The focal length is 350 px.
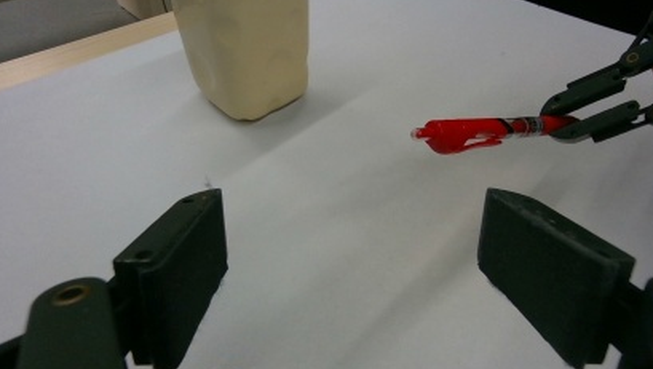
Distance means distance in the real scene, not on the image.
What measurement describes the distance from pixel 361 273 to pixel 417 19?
361 millimetres

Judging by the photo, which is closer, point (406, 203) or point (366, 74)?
point (406, 203)

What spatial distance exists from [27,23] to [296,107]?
7.594 feet

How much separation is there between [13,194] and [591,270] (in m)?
0.323

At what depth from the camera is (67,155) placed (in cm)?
26.8

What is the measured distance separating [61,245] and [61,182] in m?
0.057

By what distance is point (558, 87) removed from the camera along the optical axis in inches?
13.83

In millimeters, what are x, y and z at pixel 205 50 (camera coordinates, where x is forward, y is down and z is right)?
(256, -99, -90)

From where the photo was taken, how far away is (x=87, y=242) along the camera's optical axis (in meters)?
0.219

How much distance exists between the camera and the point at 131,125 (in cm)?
29.3

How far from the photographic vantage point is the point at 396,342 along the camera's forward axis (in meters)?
0.186

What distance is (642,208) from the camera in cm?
25.1

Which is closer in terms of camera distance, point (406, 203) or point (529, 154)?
point (406, 203)

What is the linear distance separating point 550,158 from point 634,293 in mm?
257

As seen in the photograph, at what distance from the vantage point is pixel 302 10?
10.03 inches

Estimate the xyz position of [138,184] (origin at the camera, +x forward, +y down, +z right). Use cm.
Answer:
(25.1, 0.0, -13.7)

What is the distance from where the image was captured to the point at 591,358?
6.9 centimetres

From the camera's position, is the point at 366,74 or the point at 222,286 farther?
the point at 366,74

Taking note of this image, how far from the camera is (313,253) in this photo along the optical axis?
0.220 metres

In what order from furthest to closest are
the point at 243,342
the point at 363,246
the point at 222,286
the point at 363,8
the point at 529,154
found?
the point at 363,8 → the point at 529,154 → the point at 363,246 → the point at 222,286 → the point at 243,342

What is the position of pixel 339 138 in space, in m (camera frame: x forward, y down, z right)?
(0.290, -0.039, 0.011)

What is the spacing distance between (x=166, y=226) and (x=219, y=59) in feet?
0.674

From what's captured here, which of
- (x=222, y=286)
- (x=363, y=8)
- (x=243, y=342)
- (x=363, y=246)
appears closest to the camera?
(x=243, y=342)
